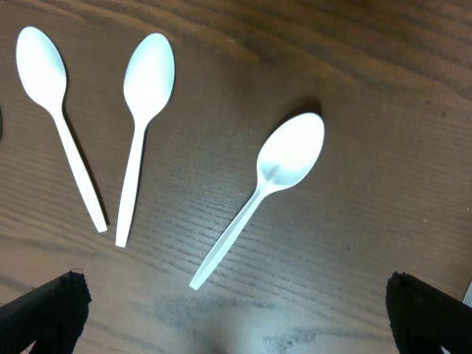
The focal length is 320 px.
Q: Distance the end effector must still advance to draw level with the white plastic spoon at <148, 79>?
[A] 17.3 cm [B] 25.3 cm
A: A
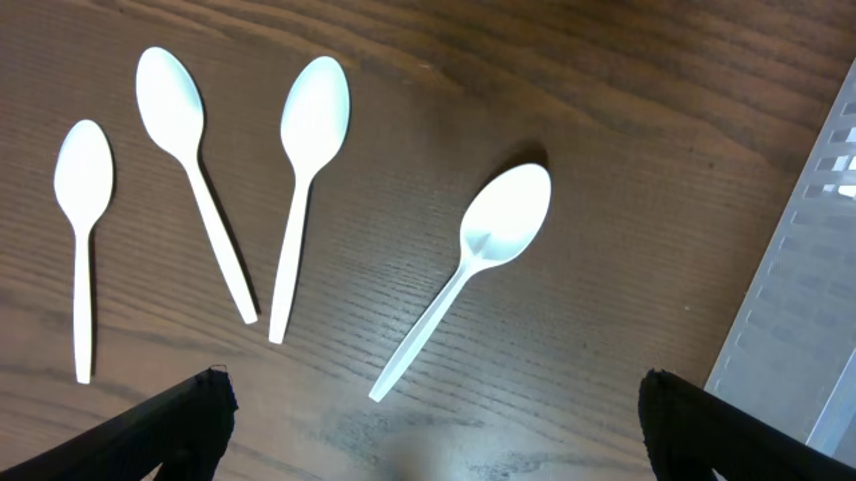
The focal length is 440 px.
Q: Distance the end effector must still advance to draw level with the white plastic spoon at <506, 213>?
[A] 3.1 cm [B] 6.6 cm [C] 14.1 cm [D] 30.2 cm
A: C
